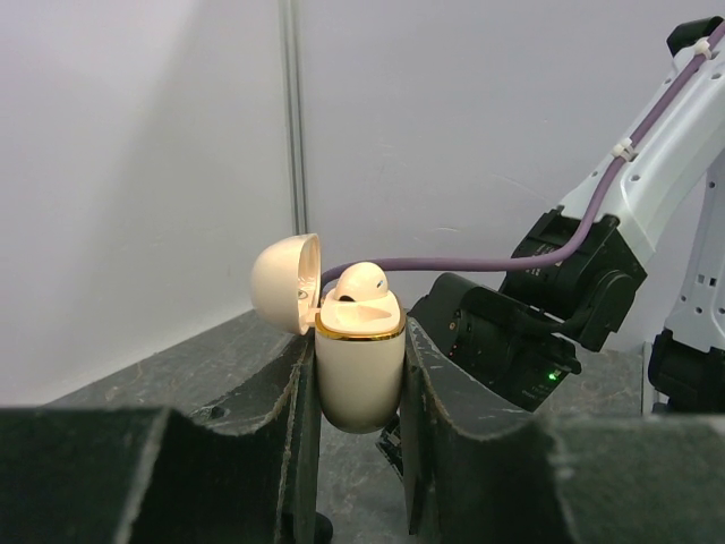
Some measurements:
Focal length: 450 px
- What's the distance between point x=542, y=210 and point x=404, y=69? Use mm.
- about 366 millimetres
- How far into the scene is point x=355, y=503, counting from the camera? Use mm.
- about 436 millimetres
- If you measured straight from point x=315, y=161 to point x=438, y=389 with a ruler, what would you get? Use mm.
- about 957 millimetres
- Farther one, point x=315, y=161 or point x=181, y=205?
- point x=315, y=161
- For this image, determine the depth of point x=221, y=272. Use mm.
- about 883 millimetres
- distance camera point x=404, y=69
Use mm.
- about 835 millimetres
